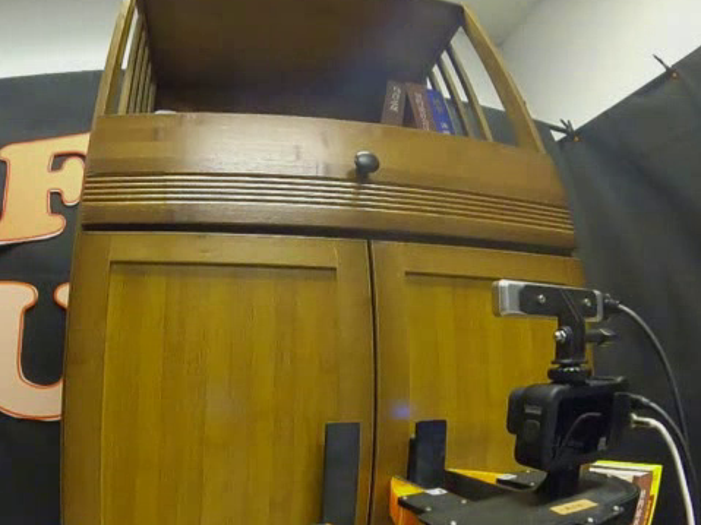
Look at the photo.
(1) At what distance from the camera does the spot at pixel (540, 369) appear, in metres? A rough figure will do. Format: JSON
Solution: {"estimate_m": 0.48}
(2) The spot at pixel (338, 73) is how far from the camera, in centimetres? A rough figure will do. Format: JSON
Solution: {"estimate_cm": 90}
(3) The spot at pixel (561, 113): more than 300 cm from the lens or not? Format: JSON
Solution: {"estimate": false}
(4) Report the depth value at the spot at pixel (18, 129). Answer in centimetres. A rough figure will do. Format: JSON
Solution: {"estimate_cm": 87}
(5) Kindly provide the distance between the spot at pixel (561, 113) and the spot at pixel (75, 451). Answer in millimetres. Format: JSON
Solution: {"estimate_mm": 2111}
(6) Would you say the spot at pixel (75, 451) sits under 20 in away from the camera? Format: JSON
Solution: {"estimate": true}
